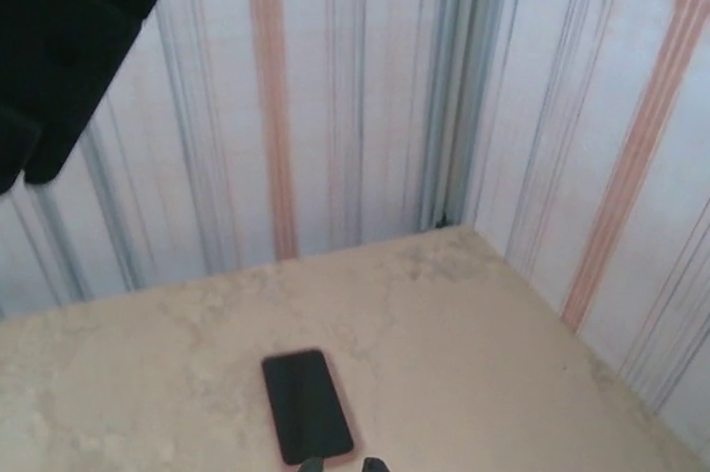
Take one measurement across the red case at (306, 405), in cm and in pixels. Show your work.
Physical span: about 7.0 cm
Edge pixels: (272, 413), (340, 398)
Apparent span = sqrt((340 - 272)^2 + (413 - 398)^2) = 70 px
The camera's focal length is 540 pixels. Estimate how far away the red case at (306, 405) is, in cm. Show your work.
Distance = focal length * physical span / apparent span = 540 * 7.0 / 70 = 54.0 cm
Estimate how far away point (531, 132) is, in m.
0.637
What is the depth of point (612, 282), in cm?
56.2
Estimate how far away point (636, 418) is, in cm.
54.0
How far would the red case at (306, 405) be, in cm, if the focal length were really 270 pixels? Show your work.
Distance = focal length * physical span / apparent span = 270 * 7.0 / 70 = 27.0 cm
